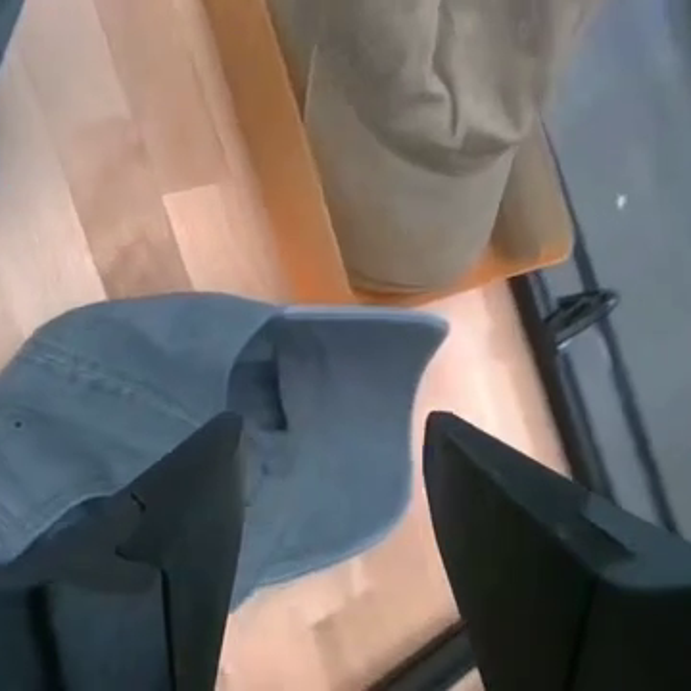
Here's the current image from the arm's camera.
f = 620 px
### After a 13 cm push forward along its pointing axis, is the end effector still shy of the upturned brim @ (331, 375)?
yes

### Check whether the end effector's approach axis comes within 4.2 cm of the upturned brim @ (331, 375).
no

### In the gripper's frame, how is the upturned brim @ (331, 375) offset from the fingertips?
1.8 cm right; 8.6 cm down; 23.0 cm forward

